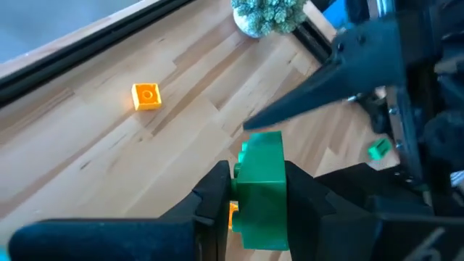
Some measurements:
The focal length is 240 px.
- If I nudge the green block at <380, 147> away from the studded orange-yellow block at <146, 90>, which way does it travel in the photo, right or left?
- right
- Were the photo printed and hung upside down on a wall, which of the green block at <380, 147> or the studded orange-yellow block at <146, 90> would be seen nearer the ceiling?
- the green block
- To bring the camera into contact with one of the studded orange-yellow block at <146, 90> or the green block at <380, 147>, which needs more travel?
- the green block
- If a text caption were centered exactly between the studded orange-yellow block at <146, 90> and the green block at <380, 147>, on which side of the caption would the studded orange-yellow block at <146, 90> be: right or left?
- left
